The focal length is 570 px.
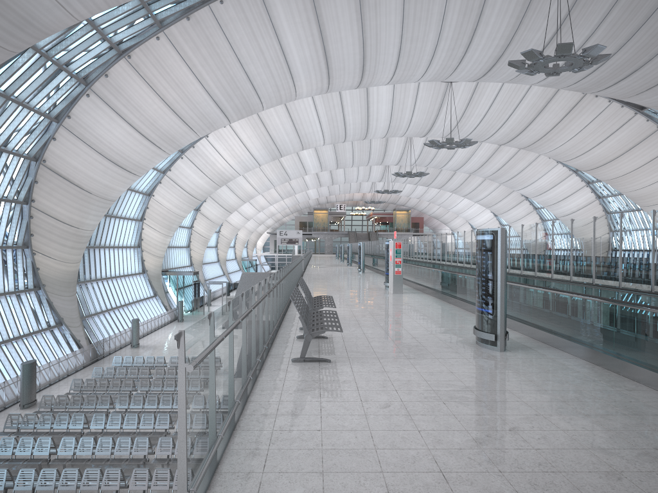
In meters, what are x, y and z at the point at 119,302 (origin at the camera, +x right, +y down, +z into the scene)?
(-15.07, 4.00, 41.05)

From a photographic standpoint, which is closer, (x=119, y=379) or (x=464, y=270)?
(x=464, y=270)

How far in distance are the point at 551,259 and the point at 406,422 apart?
9.26 metres

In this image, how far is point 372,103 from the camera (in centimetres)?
4539

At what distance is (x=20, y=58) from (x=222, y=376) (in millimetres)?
21345

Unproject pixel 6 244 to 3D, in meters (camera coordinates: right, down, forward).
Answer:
(-15.77, -0.11, 27.88)

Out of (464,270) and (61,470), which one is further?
(464,270)

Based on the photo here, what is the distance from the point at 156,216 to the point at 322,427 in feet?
149

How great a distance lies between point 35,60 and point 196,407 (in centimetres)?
2288

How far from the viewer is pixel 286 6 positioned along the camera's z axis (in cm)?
2599

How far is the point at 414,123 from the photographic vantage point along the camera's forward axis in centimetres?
4884

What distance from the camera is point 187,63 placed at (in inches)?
1072

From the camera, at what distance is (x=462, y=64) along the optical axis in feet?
106

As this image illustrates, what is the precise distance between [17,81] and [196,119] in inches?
396

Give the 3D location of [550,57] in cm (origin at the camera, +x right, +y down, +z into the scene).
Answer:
(888, -759, 2286)

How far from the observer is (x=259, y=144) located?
47371 millimetres

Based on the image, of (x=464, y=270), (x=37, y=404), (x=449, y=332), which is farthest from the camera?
(x=37, y=404)

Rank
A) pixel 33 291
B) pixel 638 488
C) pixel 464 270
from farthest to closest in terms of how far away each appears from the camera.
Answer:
pixel 33 291 > pixel 464 270 > pixel 638 488

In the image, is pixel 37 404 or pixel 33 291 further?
pixel 33 291

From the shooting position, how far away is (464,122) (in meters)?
48.6

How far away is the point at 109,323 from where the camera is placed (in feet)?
125

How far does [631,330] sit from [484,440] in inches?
137

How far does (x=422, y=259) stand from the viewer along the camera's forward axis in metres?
29.0
